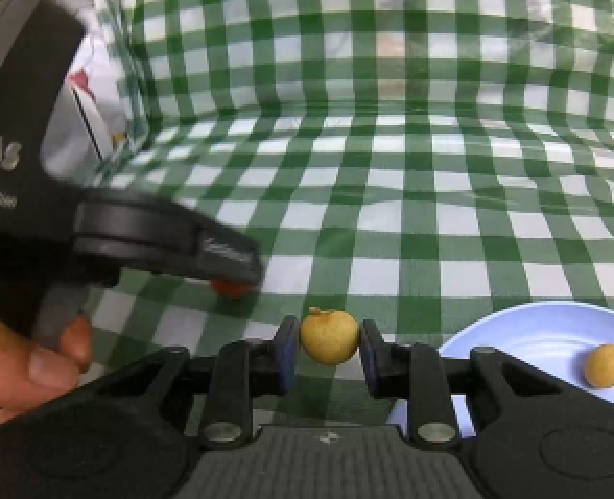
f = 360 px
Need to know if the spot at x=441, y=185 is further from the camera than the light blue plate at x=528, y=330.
yes
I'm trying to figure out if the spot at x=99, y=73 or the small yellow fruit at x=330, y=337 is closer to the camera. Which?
the small yellow fruit at x=330, y=337
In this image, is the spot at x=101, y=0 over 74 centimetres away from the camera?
no
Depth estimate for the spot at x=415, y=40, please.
35.4 centimetres
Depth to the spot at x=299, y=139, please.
39.1 centimetres
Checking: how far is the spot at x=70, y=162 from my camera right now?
36.6 centimetres
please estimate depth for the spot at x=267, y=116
44.6 centimetres
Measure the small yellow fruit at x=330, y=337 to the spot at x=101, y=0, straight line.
53.3 centimetres
